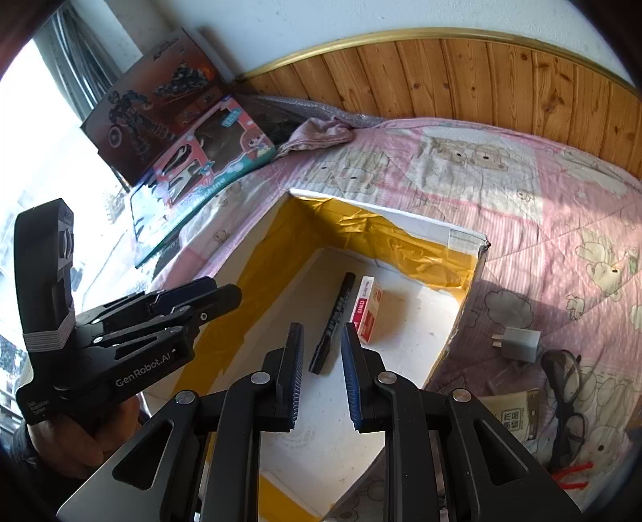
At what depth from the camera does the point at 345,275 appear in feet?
1.060

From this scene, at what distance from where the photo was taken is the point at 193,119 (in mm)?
585

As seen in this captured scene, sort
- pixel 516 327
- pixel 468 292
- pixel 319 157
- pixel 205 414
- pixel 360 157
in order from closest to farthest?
pixel 205 414 → pixel 468 292 → pixel 516 327 → pixel 360 157 → pixel 319 157

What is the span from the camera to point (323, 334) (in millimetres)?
292

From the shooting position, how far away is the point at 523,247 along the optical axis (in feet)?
0.809

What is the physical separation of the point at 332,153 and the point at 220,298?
46.3 centimetres

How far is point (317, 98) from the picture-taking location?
54.9 cm

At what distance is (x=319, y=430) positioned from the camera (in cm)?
23.4

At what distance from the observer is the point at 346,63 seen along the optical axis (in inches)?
16.55

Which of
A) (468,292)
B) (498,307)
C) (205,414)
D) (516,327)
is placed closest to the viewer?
(205,414)

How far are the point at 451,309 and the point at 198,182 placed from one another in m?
0.594

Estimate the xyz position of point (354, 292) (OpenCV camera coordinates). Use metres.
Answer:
(0.047, 0.034, 0.313)

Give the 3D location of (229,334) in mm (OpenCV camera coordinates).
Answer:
(-112, 87, 289)

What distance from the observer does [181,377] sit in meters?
0.246

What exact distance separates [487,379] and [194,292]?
0.970ft

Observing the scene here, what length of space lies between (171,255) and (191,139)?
1.150 ft

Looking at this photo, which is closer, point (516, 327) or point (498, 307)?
point (516, 327)

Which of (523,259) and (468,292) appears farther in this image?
(523,259)

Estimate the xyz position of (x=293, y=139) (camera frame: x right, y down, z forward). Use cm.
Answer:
(-5.6, -28.4, 50.5)

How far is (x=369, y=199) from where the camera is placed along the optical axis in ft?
1.309

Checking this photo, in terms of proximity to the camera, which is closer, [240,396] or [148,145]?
[240,396]

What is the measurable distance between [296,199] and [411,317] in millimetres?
194

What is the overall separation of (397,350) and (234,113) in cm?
66.4
